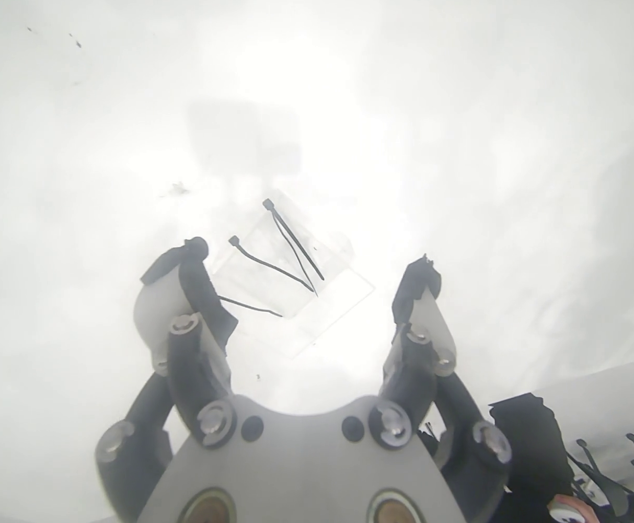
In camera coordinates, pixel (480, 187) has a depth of 18.7 cm.
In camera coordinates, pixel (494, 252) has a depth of 21.8 cm.
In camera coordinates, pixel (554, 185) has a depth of 19.3 cm.
